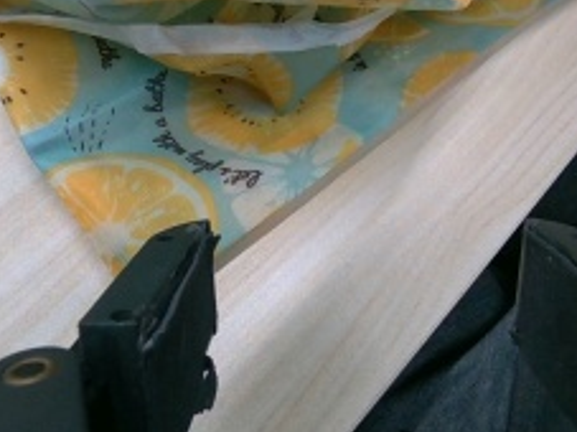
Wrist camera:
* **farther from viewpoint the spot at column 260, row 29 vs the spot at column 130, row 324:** spot at column 260, row 29
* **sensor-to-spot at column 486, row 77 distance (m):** 0.175
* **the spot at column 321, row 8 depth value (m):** 0.149
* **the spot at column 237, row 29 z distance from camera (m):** 0.146
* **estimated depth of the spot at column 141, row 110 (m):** 0.164
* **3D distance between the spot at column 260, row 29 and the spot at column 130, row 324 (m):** 0.100
